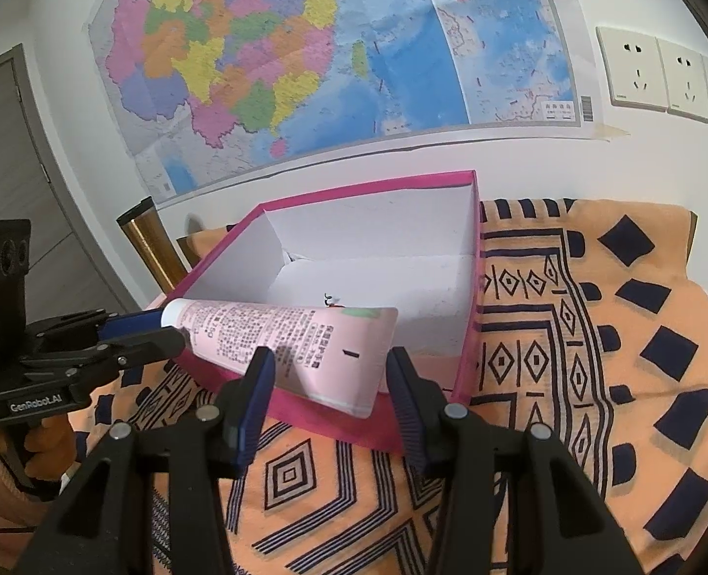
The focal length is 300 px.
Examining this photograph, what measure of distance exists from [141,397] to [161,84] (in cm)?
55.5

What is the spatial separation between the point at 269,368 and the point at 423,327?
203 mm

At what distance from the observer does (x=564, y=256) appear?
0.915 feet

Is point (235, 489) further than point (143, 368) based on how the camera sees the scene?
No

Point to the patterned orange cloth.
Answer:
(585, 364)

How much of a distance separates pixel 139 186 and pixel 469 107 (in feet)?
2.689

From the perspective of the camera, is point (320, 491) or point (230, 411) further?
point (320, 491)

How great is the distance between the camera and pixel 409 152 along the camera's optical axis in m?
0.335

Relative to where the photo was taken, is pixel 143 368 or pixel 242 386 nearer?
pixel 242 386

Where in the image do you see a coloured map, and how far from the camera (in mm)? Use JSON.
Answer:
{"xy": [340, 60], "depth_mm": 283}

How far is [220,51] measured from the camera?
0.316 m

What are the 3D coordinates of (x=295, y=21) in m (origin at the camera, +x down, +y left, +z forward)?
(-0.329, 0.064, 0.259)

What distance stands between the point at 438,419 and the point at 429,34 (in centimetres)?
34.1

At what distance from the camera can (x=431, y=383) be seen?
3.73 inches

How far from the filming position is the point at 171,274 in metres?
0.509

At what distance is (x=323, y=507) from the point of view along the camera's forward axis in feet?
0.580

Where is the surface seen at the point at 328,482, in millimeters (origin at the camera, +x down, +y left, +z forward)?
(147, 16, 193)

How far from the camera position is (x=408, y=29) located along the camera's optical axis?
230 millimetres

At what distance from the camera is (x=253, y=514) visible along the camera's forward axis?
179 millimetres
